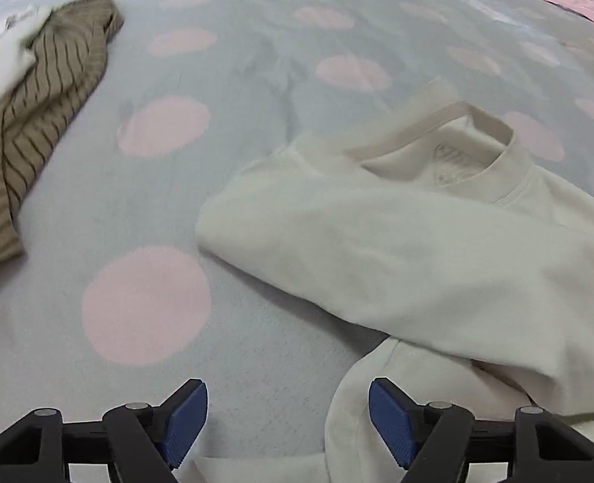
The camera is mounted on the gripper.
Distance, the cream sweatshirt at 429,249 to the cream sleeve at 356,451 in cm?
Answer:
roughly 9.6 cm
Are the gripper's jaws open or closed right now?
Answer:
Open
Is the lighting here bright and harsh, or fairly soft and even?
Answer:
Fairly soft and even
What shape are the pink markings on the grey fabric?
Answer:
They are round dots.
